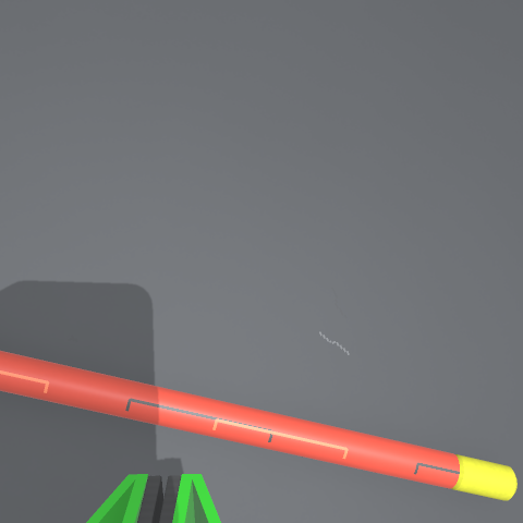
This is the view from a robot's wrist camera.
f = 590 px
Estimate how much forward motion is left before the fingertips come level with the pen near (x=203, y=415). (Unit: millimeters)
The pen near (x=203, y=415) is 20 mm ahead.
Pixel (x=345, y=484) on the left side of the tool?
No.
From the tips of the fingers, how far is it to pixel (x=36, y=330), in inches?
Roughly 1.8 in.
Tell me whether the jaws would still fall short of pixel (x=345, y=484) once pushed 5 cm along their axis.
No.
